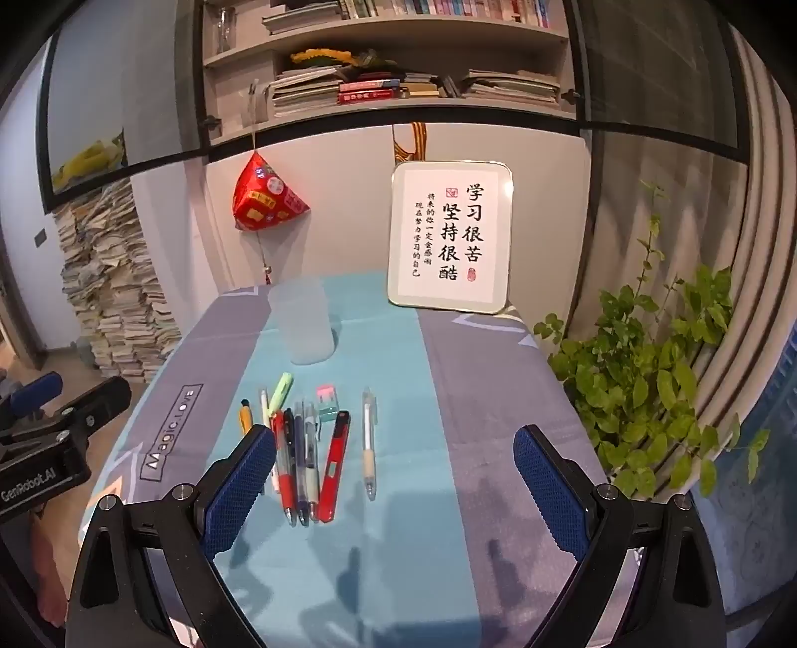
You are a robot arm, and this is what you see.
How long do you think the frosted plastic cup at (300, 311) is (millimeters)? Roughly is fine. Spell it out.
one hundred thirteen millimetres
Range to the frosted plastic cup at (300, 311) (millimeters)? Roughly is fine. Spell it out.
three hundred forty-nine millimetres
Between the shiny red fabric ornament at (264, 201) and the frosted plastic cup at (300, 311), what's the distance (millimeters)? Roughly is fine. Spell it out.
four hundred ten millimetres
Which one is closer up, the shiny red fabric ornament at (264, 201) or the leafy plant at (629, 386)?
the leafy plant
